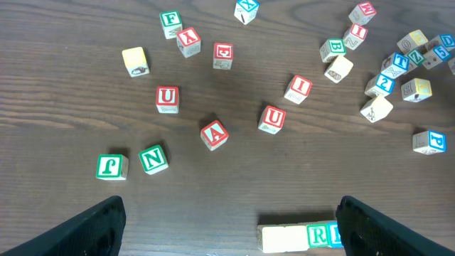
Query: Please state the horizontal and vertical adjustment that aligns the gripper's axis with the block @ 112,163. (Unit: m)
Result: left by 0.150 m; down by 0.099 m
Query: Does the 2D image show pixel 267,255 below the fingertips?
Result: yes
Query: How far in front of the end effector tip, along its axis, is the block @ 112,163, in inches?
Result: ~6.9 in
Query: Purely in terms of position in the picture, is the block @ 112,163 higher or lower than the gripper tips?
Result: higher
